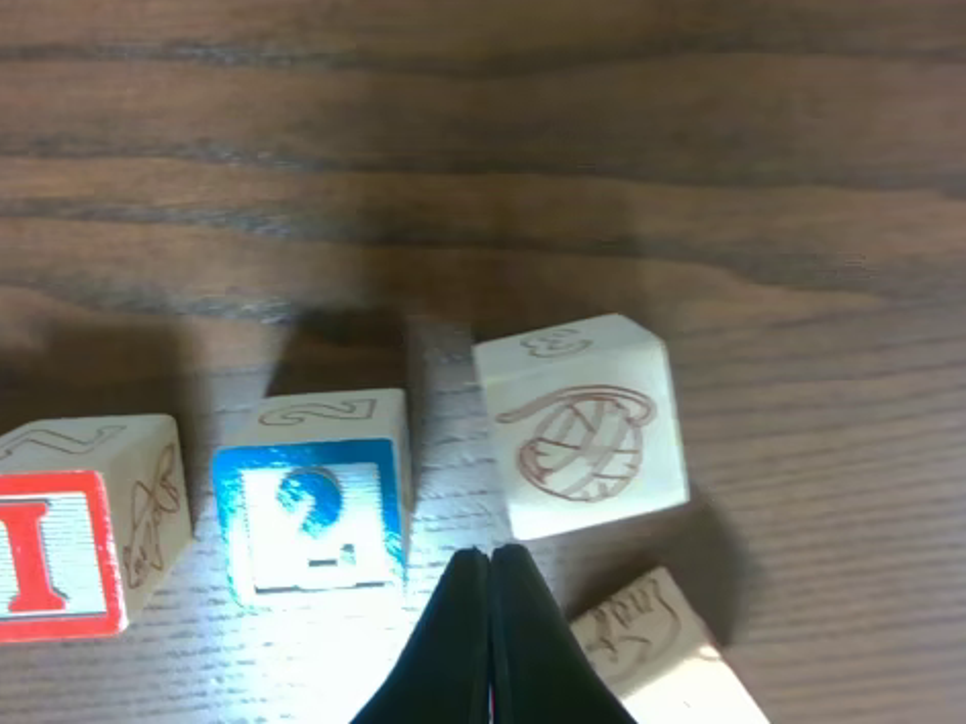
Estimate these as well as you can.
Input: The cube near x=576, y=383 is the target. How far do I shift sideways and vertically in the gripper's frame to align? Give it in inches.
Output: right 0.6 in, up 0.9 in
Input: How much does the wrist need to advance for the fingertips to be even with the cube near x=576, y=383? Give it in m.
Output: 0.023 m
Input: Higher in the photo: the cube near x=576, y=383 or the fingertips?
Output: the cube near x=576, y=383
